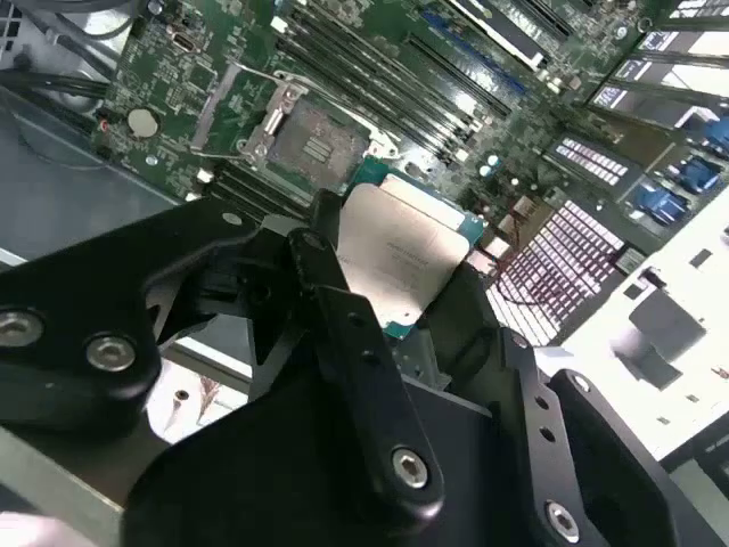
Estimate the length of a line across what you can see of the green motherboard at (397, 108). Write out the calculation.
Real span ≈ 31.7 cm
Opposite edges: (101, 108), (581, 108)
Span in the image = 581 − 101 = 480 px
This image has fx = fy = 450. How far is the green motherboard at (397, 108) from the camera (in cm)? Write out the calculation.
Depth = focal length × real span ÷ span in the image = 450 × 31.7 ÷ 480 = 29.7 cm
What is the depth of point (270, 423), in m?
0.07
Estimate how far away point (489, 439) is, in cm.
8.6
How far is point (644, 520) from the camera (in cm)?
8.4
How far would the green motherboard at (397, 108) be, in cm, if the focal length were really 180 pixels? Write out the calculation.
Depth = focal length × real span ÷ span in the image = 180 × 31.7 ÷ 480 = 11.9 cm
